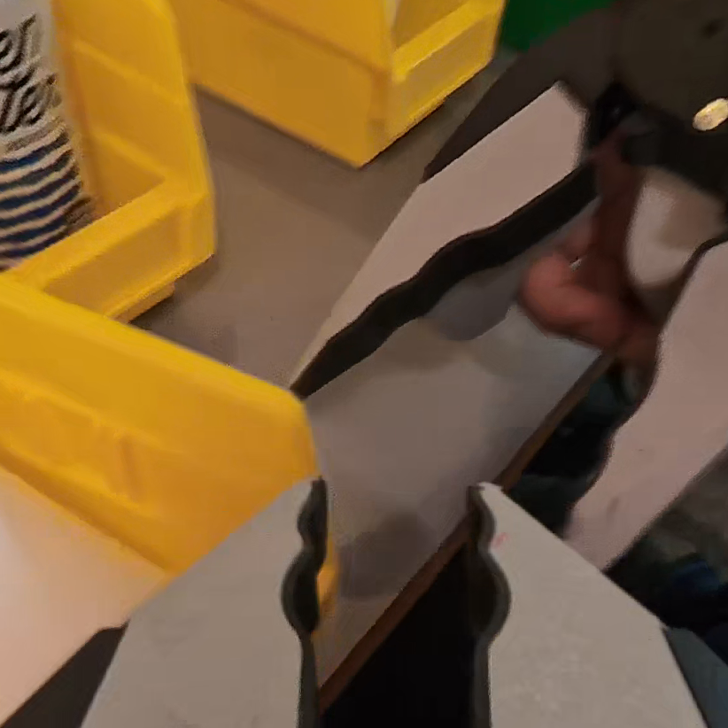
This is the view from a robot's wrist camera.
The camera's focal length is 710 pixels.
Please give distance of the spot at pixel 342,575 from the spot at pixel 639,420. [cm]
11.4 centimetres
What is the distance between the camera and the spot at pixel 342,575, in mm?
229 millimetres
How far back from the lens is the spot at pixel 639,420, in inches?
6.2 inches
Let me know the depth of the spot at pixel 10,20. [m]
0.227 metres
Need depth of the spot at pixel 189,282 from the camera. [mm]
321 millimetres
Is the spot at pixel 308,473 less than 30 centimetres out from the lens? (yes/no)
Yes
